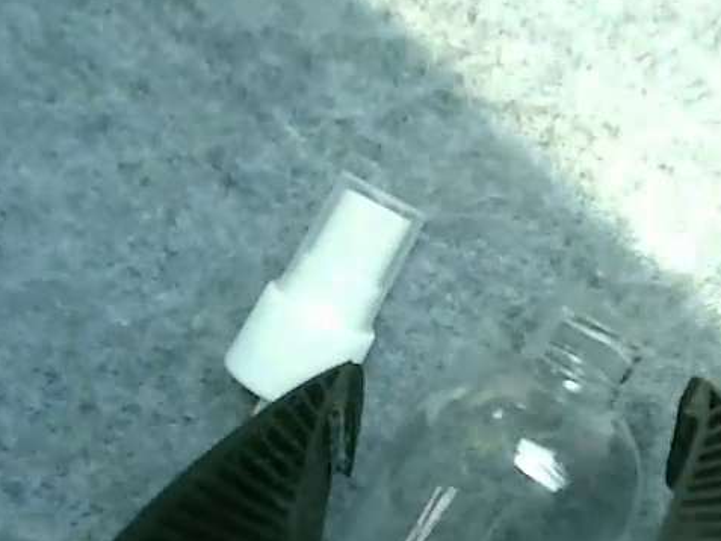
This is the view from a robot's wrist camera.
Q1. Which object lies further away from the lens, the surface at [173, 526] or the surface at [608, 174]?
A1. The surface at [608, 174] is further away.

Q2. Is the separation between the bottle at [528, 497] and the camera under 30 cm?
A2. yes

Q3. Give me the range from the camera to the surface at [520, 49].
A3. 12.5 cm.

